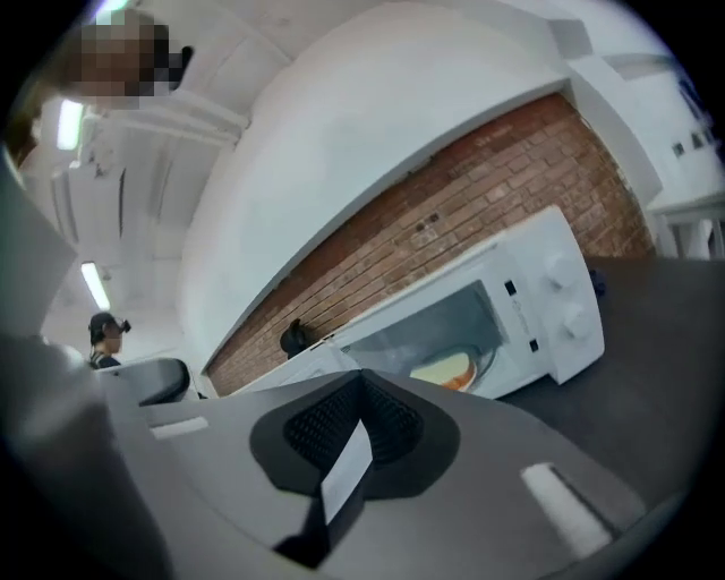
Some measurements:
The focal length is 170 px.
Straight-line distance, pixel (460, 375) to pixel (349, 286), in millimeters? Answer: approximately 688 mm
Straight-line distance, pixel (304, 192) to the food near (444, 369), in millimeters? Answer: approximately 920 mm
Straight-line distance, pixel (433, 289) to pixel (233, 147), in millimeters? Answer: approximately 1956 mm
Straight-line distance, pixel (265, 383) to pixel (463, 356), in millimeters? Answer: approximately 352 mm
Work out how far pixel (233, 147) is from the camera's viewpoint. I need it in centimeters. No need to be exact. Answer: approximately 106 cm
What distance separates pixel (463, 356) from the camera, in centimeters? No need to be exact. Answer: approximately 30 cm
